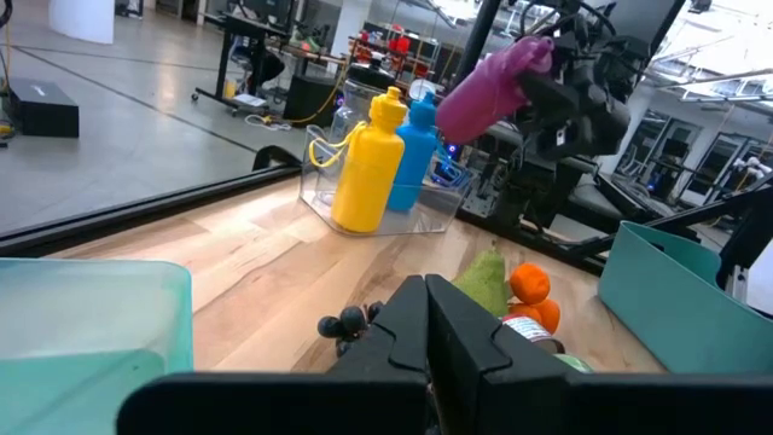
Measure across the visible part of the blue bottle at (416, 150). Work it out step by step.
Real size ≈ 16.4 cm
Endpoints: (409, 208), (423, 100)
Size in the image = √((423 - 409)² + (208 - 100)²) = 109 px
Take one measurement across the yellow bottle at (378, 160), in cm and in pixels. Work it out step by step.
Real size ≈ 6.6 cm
Endpoints: (348, 151), (397, 167)
Size in the image = √((397 - 348)² + (167 - 151)²) = 52 px
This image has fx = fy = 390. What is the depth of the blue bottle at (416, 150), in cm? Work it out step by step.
Depth = focal length · real size / size in the image = 390 · 16.4 / 109 = 58.7 cm
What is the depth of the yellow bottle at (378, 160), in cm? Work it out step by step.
Depth = focal length · real size / size in the image = 390 · 6.6 / 52 = 49.5 cm
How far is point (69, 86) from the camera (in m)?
3.218
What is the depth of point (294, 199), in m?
0.572
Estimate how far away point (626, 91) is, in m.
0.515
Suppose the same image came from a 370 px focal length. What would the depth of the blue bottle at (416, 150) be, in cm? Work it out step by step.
Depth = focal length · real size / size in the image = 370 · 16.4 / 109 = 55.7 cm
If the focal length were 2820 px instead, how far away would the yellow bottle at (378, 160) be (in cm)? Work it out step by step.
Depth = focal length · real size / size in the image = 2820 · 6.6 / 52 = 357.9 cm
